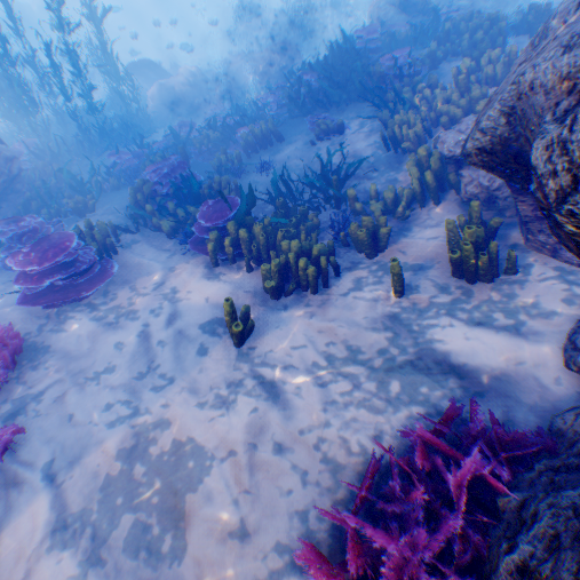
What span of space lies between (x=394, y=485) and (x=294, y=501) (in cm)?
90

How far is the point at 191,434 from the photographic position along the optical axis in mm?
3884

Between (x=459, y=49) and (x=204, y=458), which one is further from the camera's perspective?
(x=459, y=49)

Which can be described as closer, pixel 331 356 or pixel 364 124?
pixel 331 356

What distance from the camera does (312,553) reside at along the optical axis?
2828mm

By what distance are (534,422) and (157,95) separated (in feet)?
65.8

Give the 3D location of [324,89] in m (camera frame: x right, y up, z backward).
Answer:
(0.93, 5.57, -9.85)

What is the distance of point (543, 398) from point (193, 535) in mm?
3321

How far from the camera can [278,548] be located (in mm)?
3124

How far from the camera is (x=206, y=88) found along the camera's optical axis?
18.2 metres

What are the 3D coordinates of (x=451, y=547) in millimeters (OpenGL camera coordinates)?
(1118, -1798, -2832)

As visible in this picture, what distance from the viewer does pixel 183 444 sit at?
3.81 metres

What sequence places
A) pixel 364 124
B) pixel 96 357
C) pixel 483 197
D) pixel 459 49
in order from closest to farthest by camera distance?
pixel 96 357, pixel 483 197, pixel 364 124, pixel 459 49

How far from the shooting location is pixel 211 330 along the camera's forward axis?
200 inches

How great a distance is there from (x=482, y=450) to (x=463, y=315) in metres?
1.76

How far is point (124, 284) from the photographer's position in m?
6.26

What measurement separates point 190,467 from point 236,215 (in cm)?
383

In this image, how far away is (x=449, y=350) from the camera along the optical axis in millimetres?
4202

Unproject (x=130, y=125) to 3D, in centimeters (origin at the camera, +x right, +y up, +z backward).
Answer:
(-695, 719, -1492)

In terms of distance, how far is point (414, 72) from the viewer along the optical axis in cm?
900

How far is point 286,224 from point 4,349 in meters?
4.70

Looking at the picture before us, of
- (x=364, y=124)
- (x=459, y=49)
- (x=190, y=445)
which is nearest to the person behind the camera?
(x=190, y=445)

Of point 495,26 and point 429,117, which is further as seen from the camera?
point 495,26
